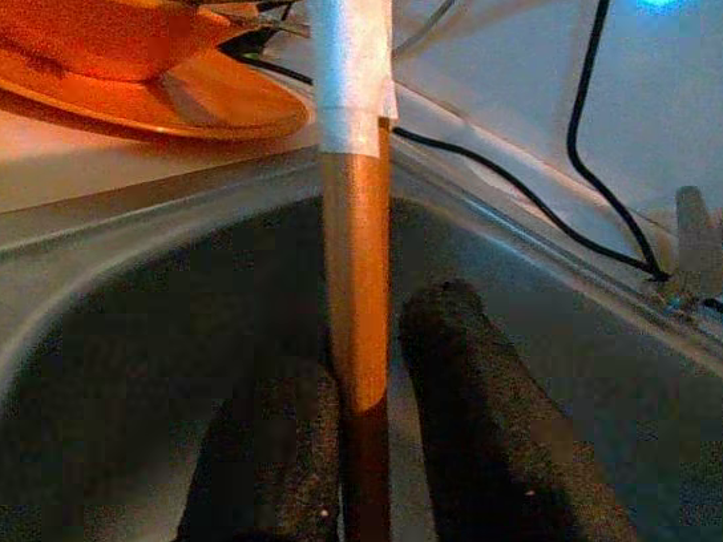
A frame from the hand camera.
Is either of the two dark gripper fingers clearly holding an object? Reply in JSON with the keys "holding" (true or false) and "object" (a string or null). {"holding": false, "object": null}
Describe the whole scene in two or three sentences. The camera looks down into a dark grey basin with a metallic rim, with two dark fingers reaching in from the bottom and a vertical brownish-orange rod with a whitish upper part down the middle. An orange dish sits on the pale surface at the upper left. Black cables run across the pale area behind the basin on the right.
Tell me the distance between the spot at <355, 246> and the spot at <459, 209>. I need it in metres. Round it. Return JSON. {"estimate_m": 0.32}
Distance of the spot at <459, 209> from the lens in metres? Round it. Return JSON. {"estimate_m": 0.38}
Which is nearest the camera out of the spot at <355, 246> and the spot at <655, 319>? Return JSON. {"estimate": "spot at <355, 246>"}
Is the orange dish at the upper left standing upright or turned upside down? It is standing upright.
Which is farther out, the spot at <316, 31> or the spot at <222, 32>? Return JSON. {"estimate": "spot at <222, 32>"}
